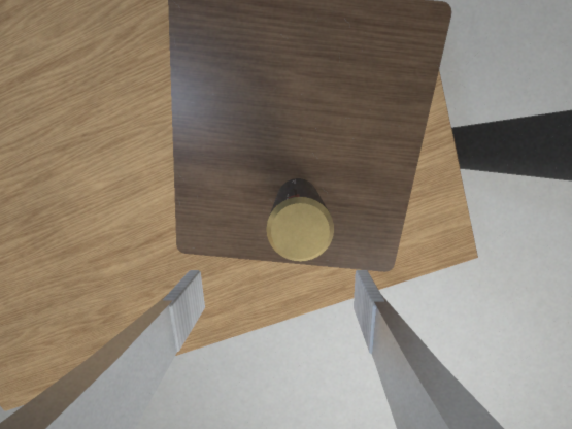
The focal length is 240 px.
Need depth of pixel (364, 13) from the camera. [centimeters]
26.1

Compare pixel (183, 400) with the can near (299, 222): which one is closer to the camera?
can near (299, 222)

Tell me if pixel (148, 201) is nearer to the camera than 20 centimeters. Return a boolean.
false

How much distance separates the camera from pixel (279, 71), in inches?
10.9

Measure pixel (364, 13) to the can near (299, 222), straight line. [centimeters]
24.7

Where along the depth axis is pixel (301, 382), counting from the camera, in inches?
50.0

